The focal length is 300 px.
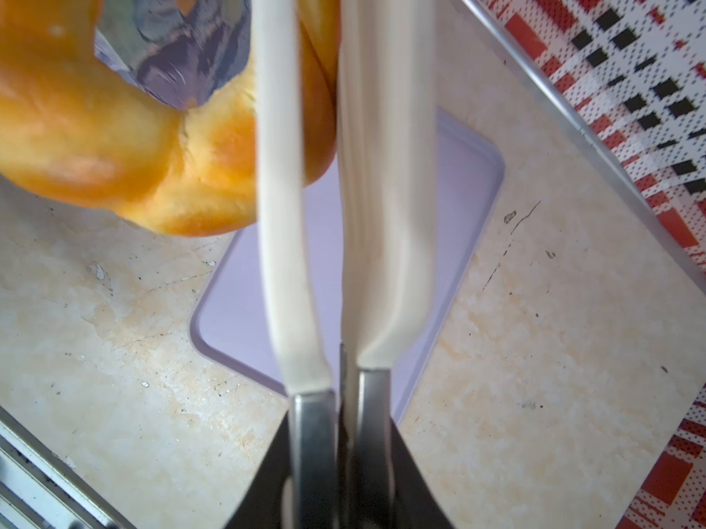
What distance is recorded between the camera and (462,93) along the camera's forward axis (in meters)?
0.408

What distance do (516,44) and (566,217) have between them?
253mm

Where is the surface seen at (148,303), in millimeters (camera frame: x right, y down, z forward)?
(-230, 41, 317)

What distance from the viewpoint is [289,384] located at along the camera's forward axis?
61mm

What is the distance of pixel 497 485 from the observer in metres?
0.398

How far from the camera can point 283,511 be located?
61 millimetres

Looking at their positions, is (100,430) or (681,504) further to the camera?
(681,504)

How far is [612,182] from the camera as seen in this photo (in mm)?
458

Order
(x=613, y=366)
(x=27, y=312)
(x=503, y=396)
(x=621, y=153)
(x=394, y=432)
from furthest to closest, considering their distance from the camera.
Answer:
(x=621, y=153)
(x=613, y=366)
(x=503, y=396)
(x=27, y=312)
(x=394, y=432)

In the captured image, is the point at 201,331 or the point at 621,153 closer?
the point at 201,331

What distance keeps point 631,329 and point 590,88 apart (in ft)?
1.075

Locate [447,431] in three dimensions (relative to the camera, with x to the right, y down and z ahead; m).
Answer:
(0.117, 0.196, 0.386)

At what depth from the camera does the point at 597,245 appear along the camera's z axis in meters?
0.444

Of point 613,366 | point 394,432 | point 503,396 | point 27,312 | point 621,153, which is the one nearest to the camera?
point 394,432

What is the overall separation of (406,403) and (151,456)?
0.955ft

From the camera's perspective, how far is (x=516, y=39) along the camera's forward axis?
0.457 meters

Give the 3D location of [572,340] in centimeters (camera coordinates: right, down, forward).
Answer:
(29.5, 9.7, 42.9)

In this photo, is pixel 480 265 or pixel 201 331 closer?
pixel 201 331

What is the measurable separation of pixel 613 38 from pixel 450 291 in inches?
14.19

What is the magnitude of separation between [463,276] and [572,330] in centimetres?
18.1

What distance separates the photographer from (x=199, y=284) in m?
0.329

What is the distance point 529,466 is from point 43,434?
1.872ft

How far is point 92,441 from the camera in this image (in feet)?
0.990
